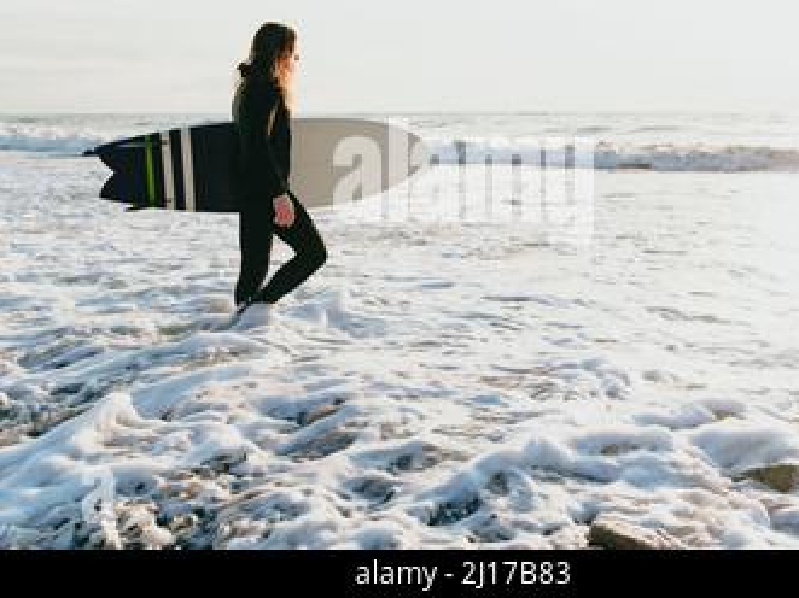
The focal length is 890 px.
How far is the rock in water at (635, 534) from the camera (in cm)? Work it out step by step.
Edges: (587, 540), (684, 545)
True size ≈ 33.8 cm
Size in pixels = √((684 − 587)² + (545 − 540)²) = 97 px
Depth = focal length × true size ÷ size in pixels = 890 × 33.8 ÷ 97 = 310.1 cm
